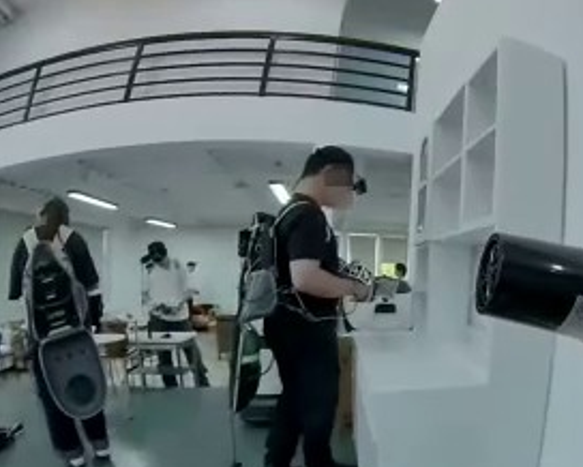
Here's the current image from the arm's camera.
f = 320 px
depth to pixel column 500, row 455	0.7 metres
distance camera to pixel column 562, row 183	0.8 metres
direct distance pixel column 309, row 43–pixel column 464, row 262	3.2 metres
